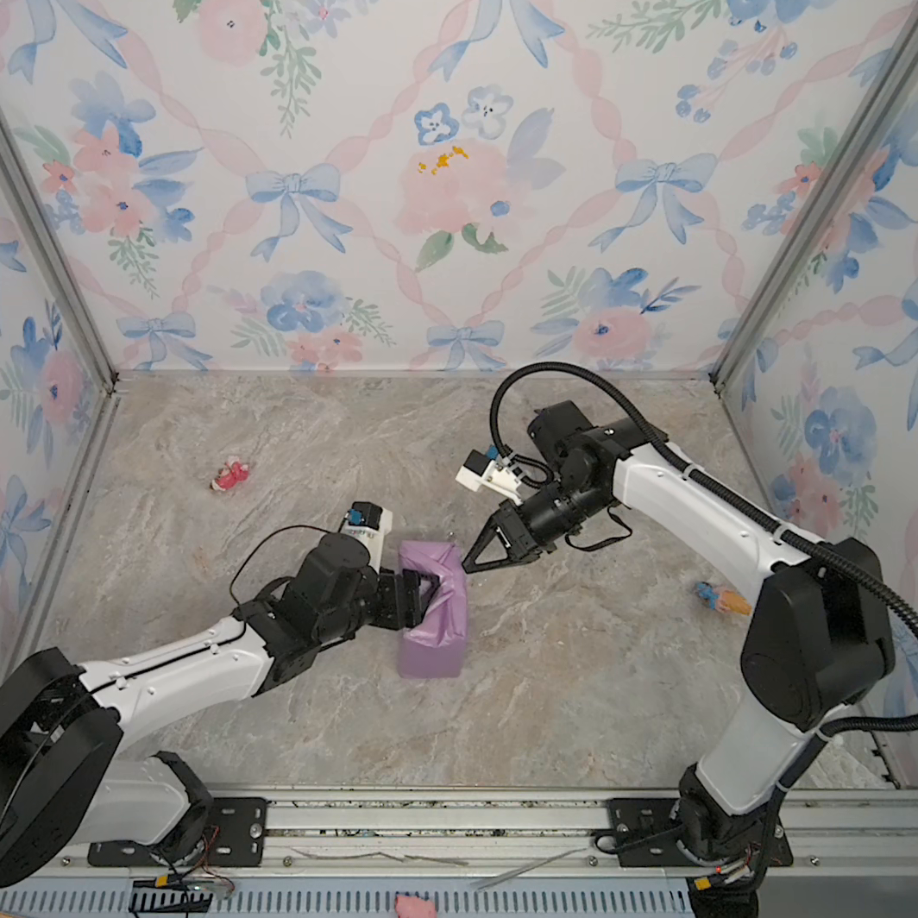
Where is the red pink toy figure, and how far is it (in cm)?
(231, 473), 106.2 cm
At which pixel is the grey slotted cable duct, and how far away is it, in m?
(91, 902), 0.714 m
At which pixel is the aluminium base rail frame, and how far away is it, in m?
(154, 835), 0.617 m
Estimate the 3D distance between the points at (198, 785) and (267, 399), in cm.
70.0
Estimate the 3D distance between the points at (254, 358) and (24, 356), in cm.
39.8
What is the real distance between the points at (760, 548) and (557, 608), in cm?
46.6
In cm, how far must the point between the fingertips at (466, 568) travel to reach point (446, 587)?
4.5
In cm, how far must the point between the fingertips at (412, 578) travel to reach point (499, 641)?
17.5
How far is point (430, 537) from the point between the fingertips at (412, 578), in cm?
18.4
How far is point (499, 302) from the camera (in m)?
1.17
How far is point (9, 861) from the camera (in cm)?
40.9
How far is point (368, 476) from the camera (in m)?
1.10
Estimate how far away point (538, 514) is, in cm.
73.9
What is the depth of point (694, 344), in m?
1.25
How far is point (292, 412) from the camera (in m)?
1.19
